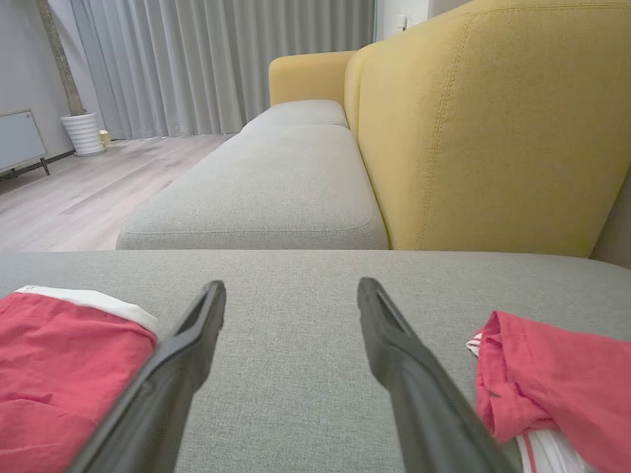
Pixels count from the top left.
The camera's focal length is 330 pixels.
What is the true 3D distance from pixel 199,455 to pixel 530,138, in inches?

The distance is about 21.0 inches.

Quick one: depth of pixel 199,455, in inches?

It's roughly 7.7 inches from the lens.

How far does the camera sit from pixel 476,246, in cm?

54.8 centimeters, roughly.

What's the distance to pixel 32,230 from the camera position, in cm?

The depth is 148.0 centimeters.

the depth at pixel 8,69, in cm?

It's about 244.2 centimeters away.

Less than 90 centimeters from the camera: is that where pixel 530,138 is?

Yep

